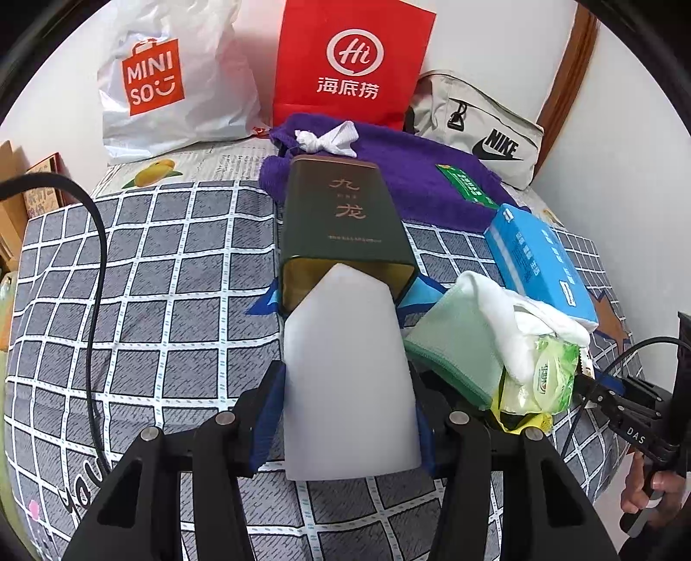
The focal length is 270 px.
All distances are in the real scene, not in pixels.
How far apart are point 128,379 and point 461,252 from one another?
0.318 m

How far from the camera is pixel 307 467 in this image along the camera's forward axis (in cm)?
7.7

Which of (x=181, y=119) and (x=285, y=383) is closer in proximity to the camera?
(x=285, y=383)

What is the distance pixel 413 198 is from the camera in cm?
24.5

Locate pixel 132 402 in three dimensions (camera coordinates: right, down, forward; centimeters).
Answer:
(-12.9, 6.4, 11.7)

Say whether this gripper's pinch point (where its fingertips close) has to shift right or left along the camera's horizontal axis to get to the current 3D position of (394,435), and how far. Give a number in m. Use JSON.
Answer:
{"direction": "right", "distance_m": 0.018}

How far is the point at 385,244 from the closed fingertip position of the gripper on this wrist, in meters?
0.073

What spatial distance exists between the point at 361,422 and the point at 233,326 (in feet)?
0.383

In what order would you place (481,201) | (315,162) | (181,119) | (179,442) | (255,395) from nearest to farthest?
1. (179,442)
2. (255,395)
3. (315,162)
4. (181,119)
5. (481,201)

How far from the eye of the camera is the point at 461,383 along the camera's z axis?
14.1 centimetres

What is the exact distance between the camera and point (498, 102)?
343mm

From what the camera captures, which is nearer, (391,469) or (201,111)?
(391,469)

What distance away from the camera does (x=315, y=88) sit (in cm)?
31.1

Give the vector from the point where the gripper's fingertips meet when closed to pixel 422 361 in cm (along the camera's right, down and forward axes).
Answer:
(5.2, 0.5, 2.9)

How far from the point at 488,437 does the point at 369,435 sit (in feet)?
0.127

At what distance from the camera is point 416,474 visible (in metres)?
0.132

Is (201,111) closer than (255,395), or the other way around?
(255,395)

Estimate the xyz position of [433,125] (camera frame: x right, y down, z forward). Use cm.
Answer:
(17.0, -32.0, 38.9)

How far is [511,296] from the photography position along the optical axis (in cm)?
14.4

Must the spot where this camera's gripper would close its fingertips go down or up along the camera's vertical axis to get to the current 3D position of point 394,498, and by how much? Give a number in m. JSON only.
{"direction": "down", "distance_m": 0.081}

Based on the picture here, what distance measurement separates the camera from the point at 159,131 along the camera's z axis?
0.239m

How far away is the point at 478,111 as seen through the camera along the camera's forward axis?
351mm

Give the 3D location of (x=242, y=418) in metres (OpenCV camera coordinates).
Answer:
(-0.031, 0.038, 0.075)

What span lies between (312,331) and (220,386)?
78mm

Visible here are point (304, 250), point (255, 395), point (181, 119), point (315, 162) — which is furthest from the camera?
point (181, 119)

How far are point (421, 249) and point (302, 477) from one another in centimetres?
21.9

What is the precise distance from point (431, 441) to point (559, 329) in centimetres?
14.8
